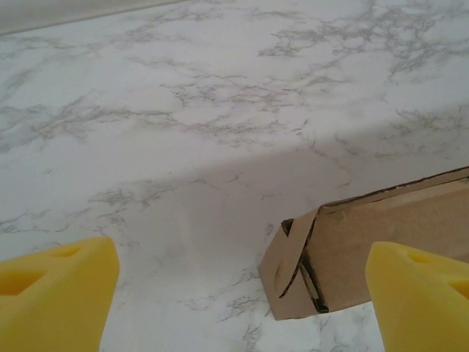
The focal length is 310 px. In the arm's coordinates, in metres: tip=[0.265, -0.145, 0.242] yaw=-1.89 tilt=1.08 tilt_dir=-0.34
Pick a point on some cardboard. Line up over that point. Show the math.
Cardboard: at (442, 213)
Where the gripper would land: (233, 322)
Offset right in the picture ≈ 0.117 m
Offset up in the picture ≈ 0.045 m
Picture right, in the arm's axes = (cos(yaw), sin(yaw)) = (cos(-1.89), sin(-1.89)) = (-0.314, -0.949)
Picture up, in the arm's axes = (-sin(yaw), cos(yaw)) = (0.949, -0.314)
Move = offset right · picture right + offset up · picture up = 0.117 · (-0.314, -0.949) + 0.045 · (0.949, -0.314) = (0.006, -0.125) m
New position = tip + move = (0.265, -0.145) + (0.006, -0.125) = (0.271, -0.270) m
Length of the move = √(0.006² + (-0.125)²) = 0.125 m
Lined up already (within 0.02 m)? 0.125 ≥ 0.02, so no
